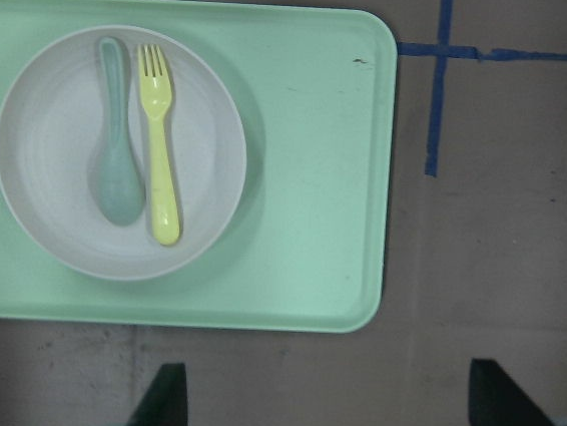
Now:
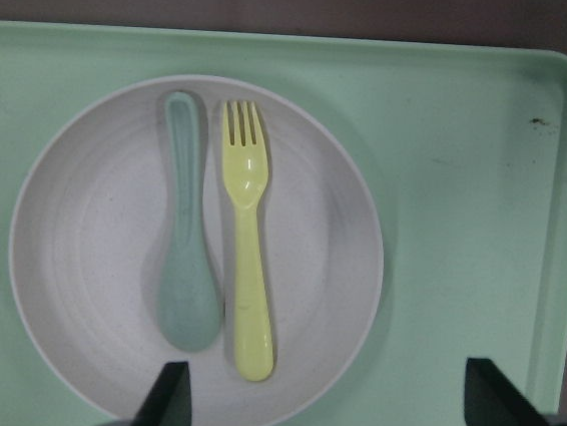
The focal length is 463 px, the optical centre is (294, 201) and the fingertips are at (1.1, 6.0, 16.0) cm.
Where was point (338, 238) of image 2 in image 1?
[222, 142]
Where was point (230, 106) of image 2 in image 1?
[144, 48]
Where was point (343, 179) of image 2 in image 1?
[220, 98]
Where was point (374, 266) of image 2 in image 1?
[241, 157]
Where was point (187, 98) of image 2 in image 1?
[114, 42]
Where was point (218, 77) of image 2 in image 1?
[135, 27]
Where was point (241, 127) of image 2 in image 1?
[152, 63]
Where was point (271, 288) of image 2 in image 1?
[177, 179]
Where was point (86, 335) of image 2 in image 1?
[49, 212]
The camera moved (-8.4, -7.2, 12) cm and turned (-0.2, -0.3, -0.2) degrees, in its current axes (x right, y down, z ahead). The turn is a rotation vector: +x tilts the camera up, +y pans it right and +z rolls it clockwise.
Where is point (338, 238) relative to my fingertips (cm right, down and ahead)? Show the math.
Same point in image 1: (222, 142)
Lens distortion: small
With the camera's turn undone = (222, 142) rotated by (0.2, 0.3, 0.2) degrees = (225, 140)
Disparity in x = 225 − 338 = -113 px
Pixels from centre = 225 − 294 = -69 px
Depth = (focal length × move right − pixels from centre × move ahead) ÷ disparity = (463 × (-8.4) − (-69) × 12) ÷ (-113) = (-3889.2 − (-828)) ÷ (-113) = -3061.2 ÷ (-113) = 27.1 cm
Right of the camera = (x − centre x) × depth ÷ focal length = (338 − 294) × 27.1 ÷ 463 = 2.6 cm
Down from the camera = (y − centre y) × depth ÷ focal length = (238 − 201) × 27.1 ÷ 463 = 2.2 cm
Offset = (right, down, depth) − fingertips = (2.6, 2.2, 27.1) − (1.1, 6.0, 16.0) = (1.5, -3.8, 11.1) cm
Is that point where the fingertips would close? no
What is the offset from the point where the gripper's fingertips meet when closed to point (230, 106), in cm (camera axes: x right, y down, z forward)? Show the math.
Same point in image 1: (144, 48)
Lens distortion: small
With the camera's turn undone = (144, 48) rotated by (0.2, 0.3, 0.2) degrees = (147, 46)
Disparity in x = 147 − 230 = -83 px
Pixels from centre = 147 − 294 = -147 px
Depth = (focal length × move right − pixels from centre × move ahead) ÷ disparity = (463 × (-8.4) − (-147) × 12) ÷ (-83) = (-3889.2 − (-1764)) ÷ (-83) = -2125.2 ÷ (-83) = 25.6 cm
Right of the camera = (x − centre x) × depth ÷ focal length = (230 − 294) × 25.6 ÷ 463 = -3.5 cm
Down from the camera = (y − centre y) × depth ÷ focal length = (106 − 201) × 25.6 ÷ 463 = -5.3 cm
Offset = (right, down, depth) − fingertips = (-3.5, -5.3, 25.6) − (1.1, 6.0, 16.0) = (-4.6, -11.3, 9.6) cm
Is that point where the fingertips would close? no
